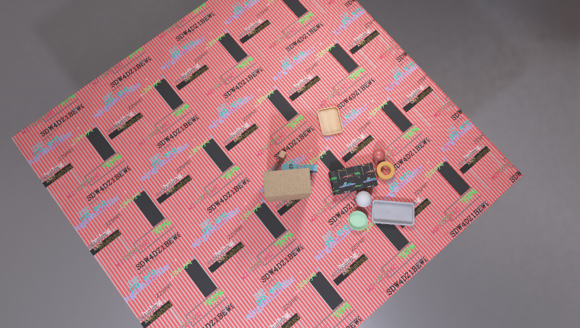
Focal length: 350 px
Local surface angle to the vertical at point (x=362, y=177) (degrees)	90 deg
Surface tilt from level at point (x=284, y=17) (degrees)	0 deg
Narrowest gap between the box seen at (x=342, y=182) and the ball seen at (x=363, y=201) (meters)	0.007 metres
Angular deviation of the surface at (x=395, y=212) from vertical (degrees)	90 deg
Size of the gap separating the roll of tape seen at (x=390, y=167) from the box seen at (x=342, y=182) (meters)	0.011 metres
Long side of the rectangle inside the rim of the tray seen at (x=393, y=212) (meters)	0.118 metres
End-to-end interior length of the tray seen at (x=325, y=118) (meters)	0.083 metres
